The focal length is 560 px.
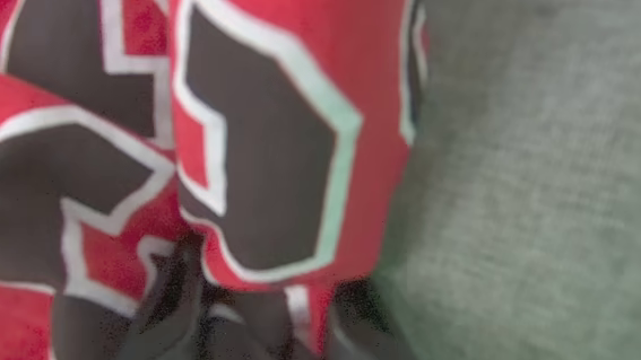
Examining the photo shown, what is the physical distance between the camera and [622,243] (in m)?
0.07

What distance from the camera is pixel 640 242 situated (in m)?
0.07

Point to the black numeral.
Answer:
(240, 148)

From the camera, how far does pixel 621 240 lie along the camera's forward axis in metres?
0.07

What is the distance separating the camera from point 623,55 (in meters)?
0.06
